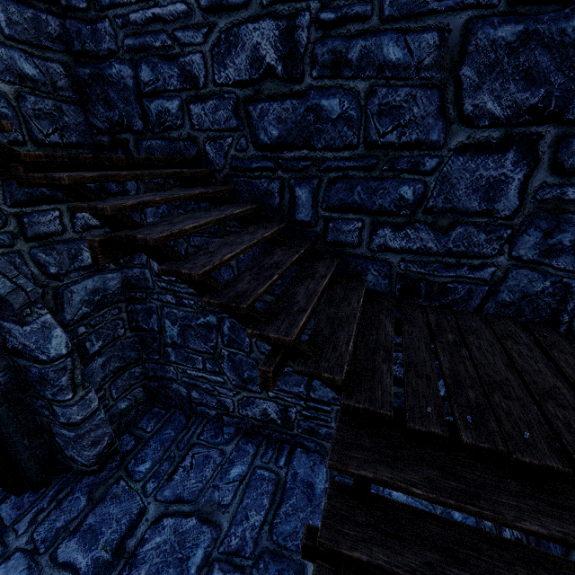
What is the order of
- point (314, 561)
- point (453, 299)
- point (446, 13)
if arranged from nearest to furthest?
1. point (314, 561)
2. point (446, 13)
3. point (453, 299)

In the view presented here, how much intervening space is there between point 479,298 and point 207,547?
15.3ft

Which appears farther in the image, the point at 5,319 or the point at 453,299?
the point at 5,319

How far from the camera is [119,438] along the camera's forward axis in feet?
17.4

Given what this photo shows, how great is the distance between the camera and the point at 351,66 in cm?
280

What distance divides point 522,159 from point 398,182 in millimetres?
1070

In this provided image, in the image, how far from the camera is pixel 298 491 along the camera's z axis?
4.48m

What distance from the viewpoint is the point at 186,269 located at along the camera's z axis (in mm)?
1958

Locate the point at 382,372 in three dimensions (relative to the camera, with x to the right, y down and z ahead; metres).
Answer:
(0.72, 0.65, 2.20)

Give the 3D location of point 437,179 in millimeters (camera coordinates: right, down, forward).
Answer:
(1531, -1102, 2926)

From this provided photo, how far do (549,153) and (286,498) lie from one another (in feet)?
17.5

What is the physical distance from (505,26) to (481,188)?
1.27 meters

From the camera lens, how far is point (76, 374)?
409 centimetres

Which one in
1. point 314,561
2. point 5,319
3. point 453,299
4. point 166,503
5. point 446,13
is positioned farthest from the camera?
point 166,503

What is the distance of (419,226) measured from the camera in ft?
10.3

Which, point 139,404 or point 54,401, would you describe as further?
point 139,404

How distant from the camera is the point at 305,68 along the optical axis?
294 centimetres

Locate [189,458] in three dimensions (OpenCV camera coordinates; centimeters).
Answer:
(-170, 295, 496)

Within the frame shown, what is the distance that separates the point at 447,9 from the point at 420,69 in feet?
1.42

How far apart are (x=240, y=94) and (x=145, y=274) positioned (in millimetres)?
3068

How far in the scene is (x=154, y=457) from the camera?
4969mm

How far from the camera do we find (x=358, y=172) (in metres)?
3.14

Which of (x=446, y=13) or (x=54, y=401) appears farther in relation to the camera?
(x=54, y=401)
